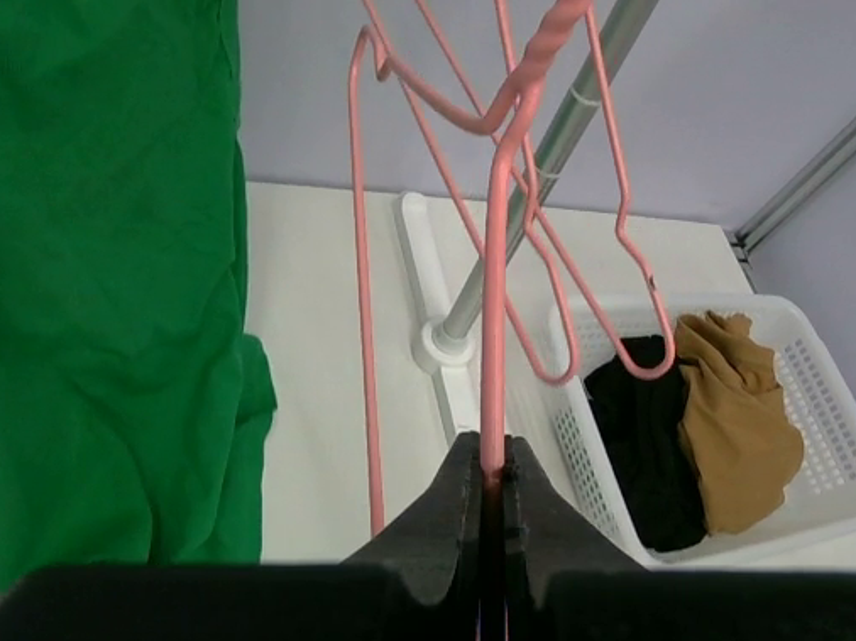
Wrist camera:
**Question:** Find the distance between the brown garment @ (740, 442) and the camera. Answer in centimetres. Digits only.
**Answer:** 59.4

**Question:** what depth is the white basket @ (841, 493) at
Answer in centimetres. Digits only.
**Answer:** 69.3

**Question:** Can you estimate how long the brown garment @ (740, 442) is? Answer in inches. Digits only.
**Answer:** 8.0

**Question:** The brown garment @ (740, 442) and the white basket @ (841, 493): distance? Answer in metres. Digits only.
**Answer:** 0.186

